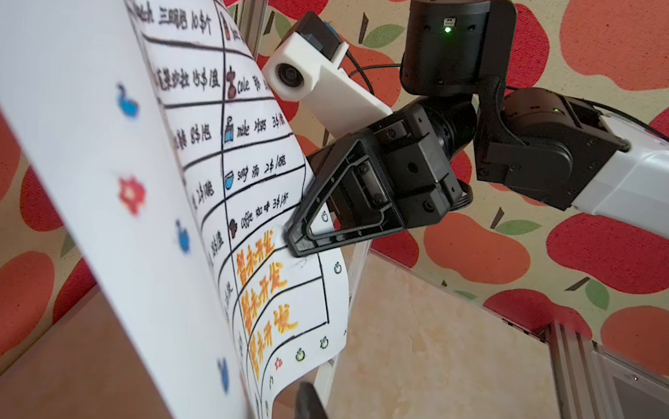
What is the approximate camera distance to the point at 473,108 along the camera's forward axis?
281mm

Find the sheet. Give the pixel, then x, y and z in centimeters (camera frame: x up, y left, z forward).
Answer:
[63, 97], at (1.3, 3.4, 4.2)

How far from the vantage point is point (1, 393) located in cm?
40.3

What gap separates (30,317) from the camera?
0.447m

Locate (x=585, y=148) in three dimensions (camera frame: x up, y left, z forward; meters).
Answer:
(0.038, -0.157, 0.273)

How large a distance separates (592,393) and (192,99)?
842mm

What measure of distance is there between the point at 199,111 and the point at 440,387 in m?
0.623

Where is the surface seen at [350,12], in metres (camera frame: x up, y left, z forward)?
(0.309, -0.024, 0.632)

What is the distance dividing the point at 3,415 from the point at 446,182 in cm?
52.1

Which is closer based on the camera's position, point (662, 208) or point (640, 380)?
point (662, 208)

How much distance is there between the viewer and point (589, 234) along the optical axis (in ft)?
2.372

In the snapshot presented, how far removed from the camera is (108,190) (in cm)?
4.8

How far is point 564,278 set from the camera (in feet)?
2.560

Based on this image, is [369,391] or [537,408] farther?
[537,408]

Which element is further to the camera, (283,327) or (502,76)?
(502,76)

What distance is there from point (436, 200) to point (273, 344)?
11.9 centimetres

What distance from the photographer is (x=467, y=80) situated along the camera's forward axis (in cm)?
26.4

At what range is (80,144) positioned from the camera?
0.144 feet
